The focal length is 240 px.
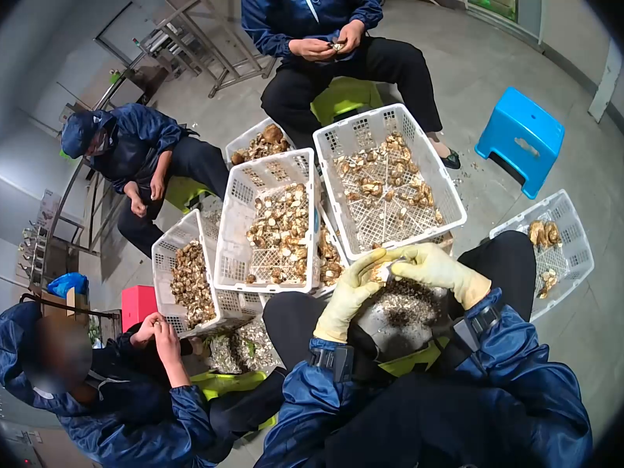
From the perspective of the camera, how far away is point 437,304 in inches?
30.92

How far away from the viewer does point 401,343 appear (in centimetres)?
78.8

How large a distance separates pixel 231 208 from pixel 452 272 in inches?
30.17

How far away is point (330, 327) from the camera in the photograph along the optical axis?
1.375ft

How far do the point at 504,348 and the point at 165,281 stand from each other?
1.220 metres

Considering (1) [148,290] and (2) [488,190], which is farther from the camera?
(1) [148,290]

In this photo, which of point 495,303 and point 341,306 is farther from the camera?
point 341,306

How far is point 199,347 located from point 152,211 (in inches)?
30.98

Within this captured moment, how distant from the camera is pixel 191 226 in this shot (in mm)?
981

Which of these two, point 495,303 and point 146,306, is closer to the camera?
point 495,303

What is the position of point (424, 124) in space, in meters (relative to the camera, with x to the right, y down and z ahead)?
(0.446, -0.428, 0.797)

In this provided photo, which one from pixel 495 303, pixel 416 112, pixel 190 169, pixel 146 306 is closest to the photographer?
pixel 495 303

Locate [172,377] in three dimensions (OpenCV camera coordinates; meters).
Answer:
(-0.367, 0.386, 0.471)

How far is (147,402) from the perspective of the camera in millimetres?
395

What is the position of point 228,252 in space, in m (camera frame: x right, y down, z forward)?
(-0.303, 0.068, 0.827)

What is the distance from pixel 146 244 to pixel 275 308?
983 mm

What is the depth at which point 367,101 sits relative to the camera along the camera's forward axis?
1109 mm

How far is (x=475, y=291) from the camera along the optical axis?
323 mm

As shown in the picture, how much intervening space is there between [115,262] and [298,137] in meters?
2.466

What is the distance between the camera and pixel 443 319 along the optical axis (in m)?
0.772

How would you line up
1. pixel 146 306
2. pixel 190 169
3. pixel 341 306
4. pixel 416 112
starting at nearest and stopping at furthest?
1. pixel 341 306
2. pixel 416 112
3. pixel 190 169
4. pixel 146 306

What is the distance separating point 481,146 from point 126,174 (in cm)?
173.5

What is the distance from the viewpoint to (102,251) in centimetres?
221.7
